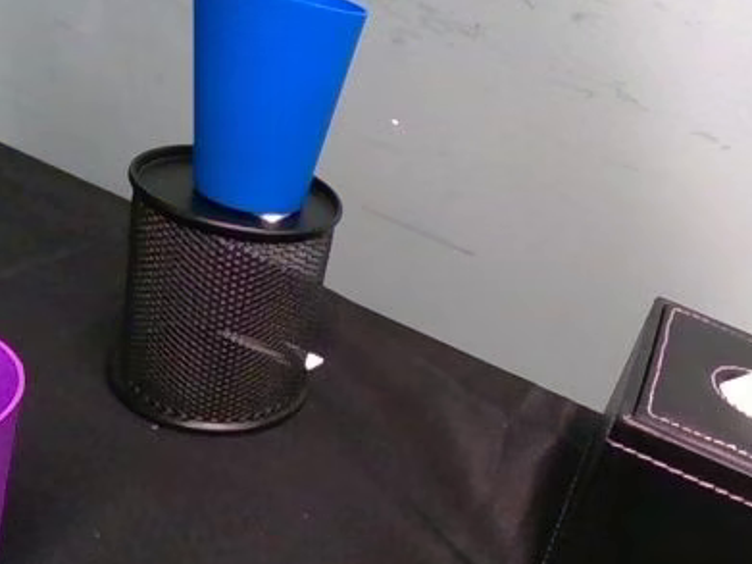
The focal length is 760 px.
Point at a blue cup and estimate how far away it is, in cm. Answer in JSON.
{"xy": [277, 37], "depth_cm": 25.7}
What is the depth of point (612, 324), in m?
0.693
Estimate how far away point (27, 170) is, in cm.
48.0
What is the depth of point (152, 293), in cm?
29.5
